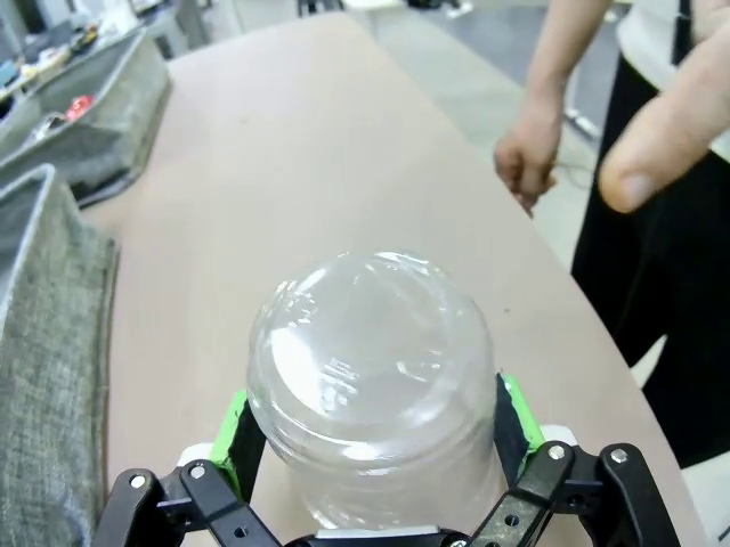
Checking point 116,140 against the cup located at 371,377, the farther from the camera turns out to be point 116,140.
